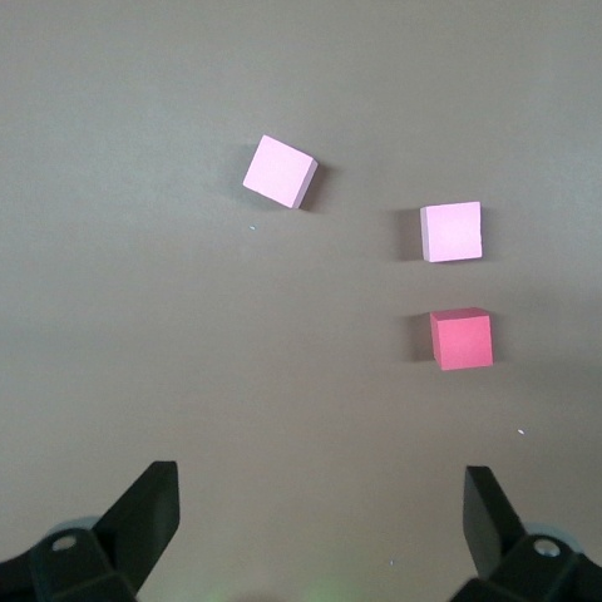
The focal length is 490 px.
**To push the block at pixel (x=280, y=174) away from the reddish-pink foam cube at pixel (x=462, y=331), should I put my hand on the left or right side of the block at pixel (x=280, y=174), as seen from the camera?**
right

**If a person looks straight into the lens, is the block at pixel (x=280, y=174) on their right side relative to the reddish-pink foam cube at pixel (x=462, y=331)?**
yes

